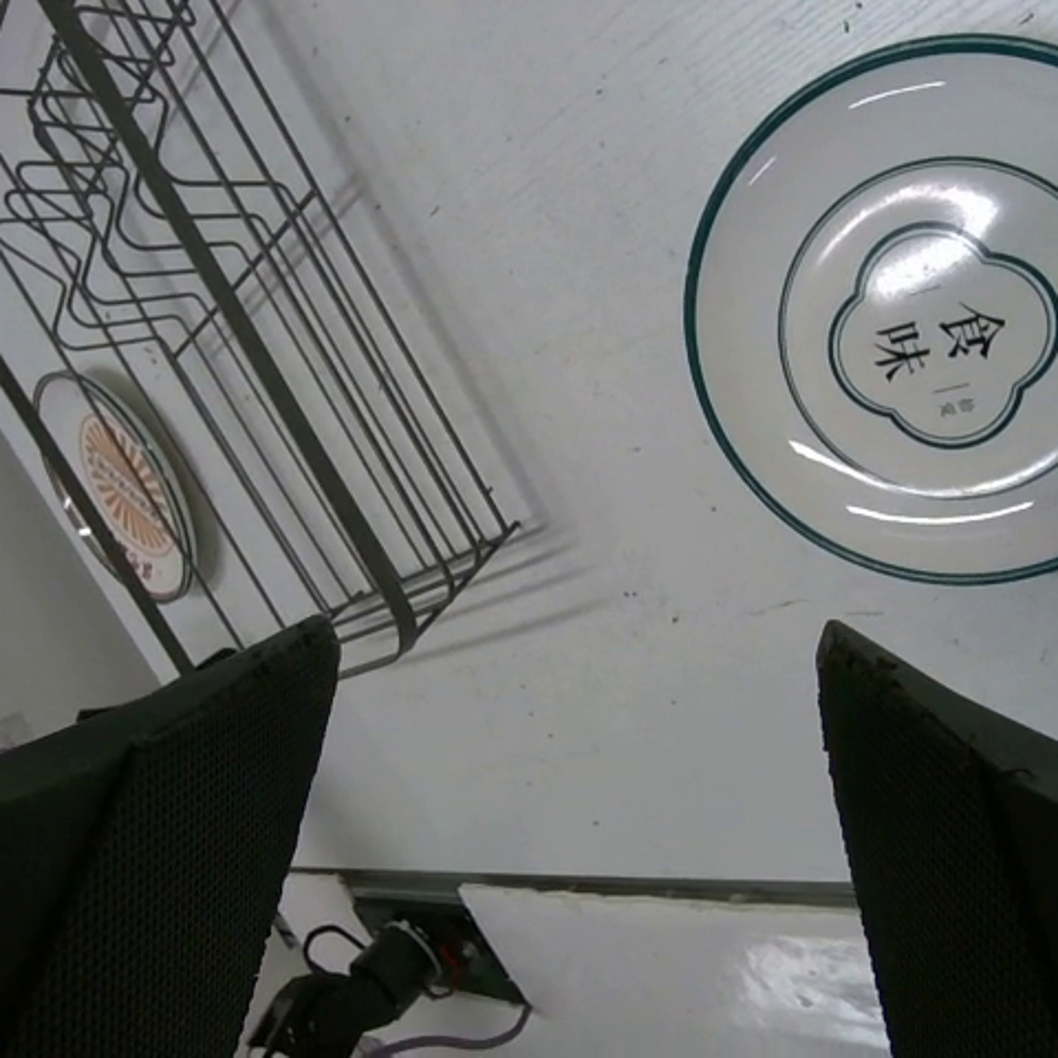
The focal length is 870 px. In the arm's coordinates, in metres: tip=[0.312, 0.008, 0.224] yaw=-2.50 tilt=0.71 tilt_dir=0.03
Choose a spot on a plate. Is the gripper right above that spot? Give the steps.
Plate: at (970, 285)
Where the gripper would land: (939, 357)
Error right in the image: about 0.006 m
Error up in the image: about 0.026 m
Image right, in the arm's axes = (cos(yaw), sin(yaw)) = (cos(-2.50), sin(-2.50)) = (-0.801, -0.598)
Image up, in the arm's axes = (-sin(yaw), cos(yaw)) = (0.598, -0.801)
Move = error right * image right + error up * image up = 0.006 * (-0.801, -0.598) + 0.026 * (0.598, -0.801) = (0.011, -0.024) m
Target = tip + move = (0.312, 0.008) + (0.011, -0.024) = (0.323, -0.016) m
Distance to move = sqrt(0.011^2 + (-0.024)^2) = 0.026 m
Lined up (within 0.02 m)? 0.026 >= 0.02, so no
